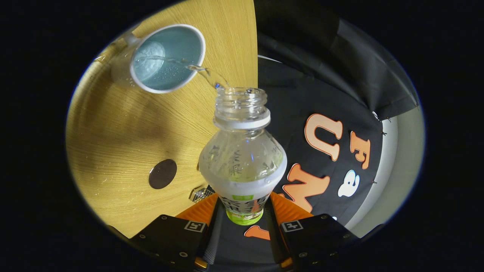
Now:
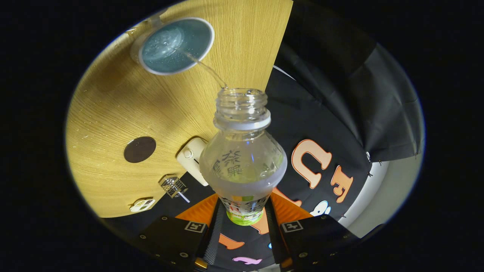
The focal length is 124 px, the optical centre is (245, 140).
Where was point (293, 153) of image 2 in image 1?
[305, 130]
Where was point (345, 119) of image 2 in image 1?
[341, 86]
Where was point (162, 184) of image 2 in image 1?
[193, 199]
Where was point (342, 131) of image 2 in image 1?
[343, 98]
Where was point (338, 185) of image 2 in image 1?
[359, 151]
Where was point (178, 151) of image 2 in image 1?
[198, 164]
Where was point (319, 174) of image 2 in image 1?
[336, 145]
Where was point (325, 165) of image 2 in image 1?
[339, 134]
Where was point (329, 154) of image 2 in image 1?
[339, 122]
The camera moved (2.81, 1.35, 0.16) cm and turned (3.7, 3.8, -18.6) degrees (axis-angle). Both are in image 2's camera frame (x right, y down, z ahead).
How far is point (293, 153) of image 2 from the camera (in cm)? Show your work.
Match in image 1: (305, 130)
Lens distortion: too large to triangulate
Depth ≈ 73.2 cm
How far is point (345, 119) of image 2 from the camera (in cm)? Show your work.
Match in image 1: (341, 86)
Lens distortion: too large to triangulate
Depth ≈ 80.3 cm
